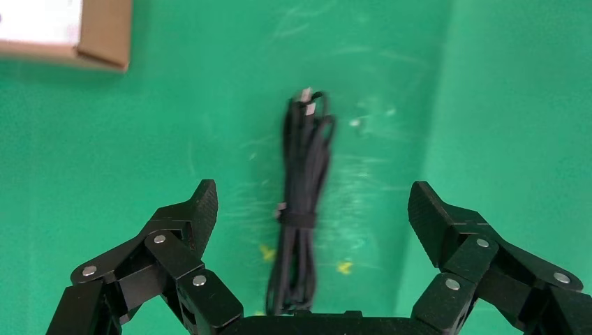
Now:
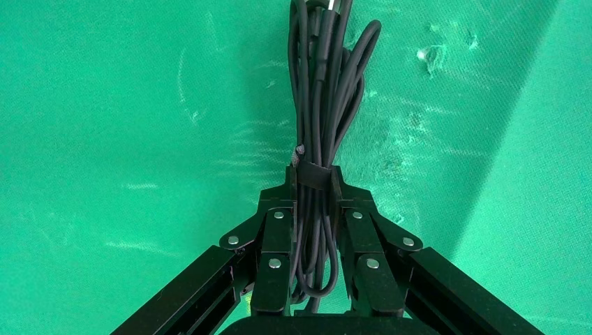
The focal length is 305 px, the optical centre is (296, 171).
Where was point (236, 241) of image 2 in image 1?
on the gripper
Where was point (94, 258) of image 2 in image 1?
hidden
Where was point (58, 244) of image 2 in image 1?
hidden
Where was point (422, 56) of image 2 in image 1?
[354, 124]
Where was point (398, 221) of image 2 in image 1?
[359, 244]
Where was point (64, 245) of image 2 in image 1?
hidden
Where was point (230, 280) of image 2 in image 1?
on the gripper
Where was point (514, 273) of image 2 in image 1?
hidden
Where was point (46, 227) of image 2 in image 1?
hidden
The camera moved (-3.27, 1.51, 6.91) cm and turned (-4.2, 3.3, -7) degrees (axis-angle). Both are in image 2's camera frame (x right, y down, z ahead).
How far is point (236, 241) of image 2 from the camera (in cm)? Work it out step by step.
In image 1: it moves with the camera, so can't triangulate
Depth ≈ 10.6 cm
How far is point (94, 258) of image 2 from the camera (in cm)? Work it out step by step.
In image 1: hidden, so can't triangulate
Depth ≈ 20.7 cm
